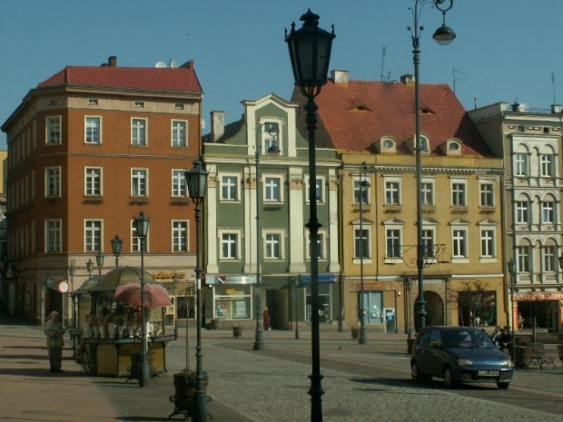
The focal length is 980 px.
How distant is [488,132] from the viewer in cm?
6750

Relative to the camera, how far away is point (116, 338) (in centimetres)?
2642

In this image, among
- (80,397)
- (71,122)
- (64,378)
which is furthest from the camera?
(71,122)

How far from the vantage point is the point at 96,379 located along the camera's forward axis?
25.5 meters

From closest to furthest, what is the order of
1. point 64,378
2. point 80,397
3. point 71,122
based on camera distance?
point 80,397 → point 64,378 → point 71,122

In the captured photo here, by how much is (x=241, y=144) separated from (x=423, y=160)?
40.5ft

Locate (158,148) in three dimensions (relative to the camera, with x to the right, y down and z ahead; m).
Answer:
(-7.46, -3.80, 59.66)

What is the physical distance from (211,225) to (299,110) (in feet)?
38.0

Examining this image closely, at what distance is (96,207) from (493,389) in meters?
38.8

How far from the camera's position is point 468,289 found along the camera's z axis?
6406cm

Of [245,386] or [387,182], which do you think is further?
[387,182]

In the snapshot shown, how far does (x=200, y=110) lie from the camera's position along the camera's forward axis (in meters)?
60.8

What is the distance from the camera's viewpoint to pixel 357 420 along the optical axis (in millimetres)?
17000

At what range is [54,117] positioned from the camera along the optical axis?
58.3m

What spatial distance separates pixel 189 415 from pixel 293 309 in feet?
145

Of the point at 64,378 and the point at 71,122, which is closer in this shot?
the point at 64,378

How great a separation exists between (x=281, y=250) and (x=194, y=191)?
4286cm

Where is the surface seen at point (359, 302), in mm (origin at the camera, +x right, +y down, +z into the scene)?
(4922, 5814, 62344)

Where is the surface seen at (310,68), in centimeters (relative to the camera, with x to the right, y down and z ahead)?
(31, -152, 1050)

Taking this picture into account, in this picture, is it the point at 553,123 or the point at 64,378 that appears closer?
the point at 64,378

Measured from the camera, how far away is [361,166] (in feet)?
188

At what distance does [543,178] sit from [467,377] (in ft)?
152

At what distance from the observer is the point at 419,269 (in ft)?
90.3
